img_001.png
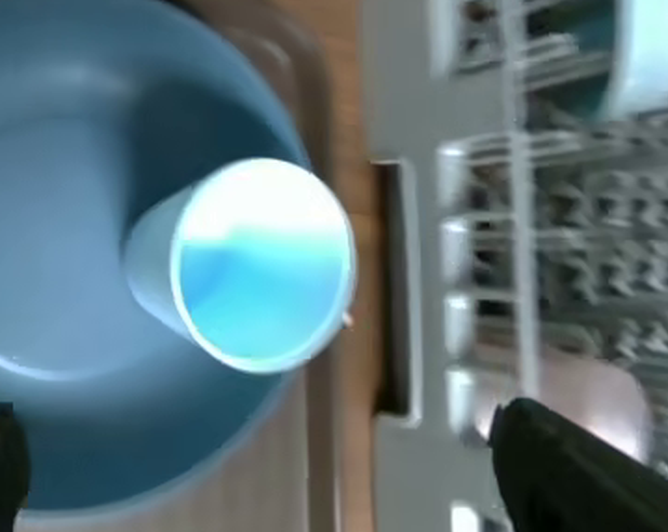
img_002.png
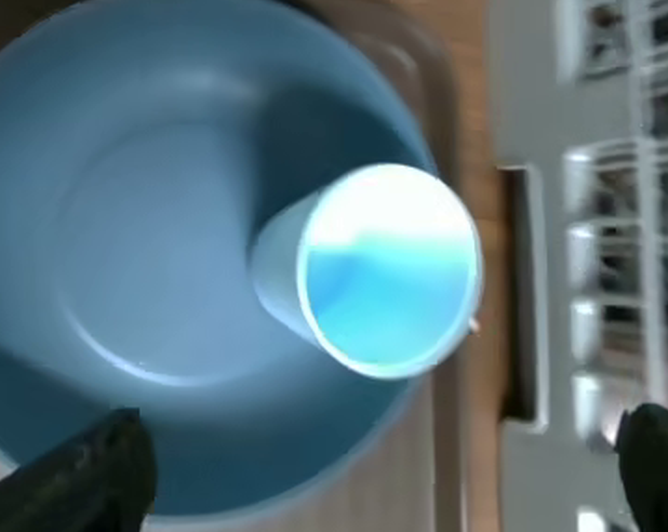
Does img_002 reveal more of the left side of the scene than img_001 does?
yes
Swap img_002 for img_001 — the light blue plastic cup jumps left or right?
left
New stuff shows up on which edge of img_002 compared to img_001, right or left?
left
